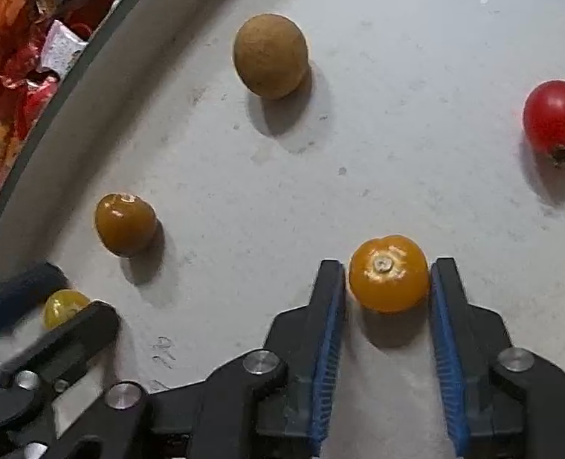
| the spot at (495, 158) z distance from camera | 12 centimeters |
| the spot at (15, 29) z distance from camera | 40 centimeters |
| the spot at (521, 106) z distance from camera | 12 centimeters |
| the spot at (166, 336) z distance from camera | 16 centimeters |
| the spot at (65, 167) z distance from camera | 18 centimeters |
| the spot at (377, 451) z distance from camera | 13 centimeters |
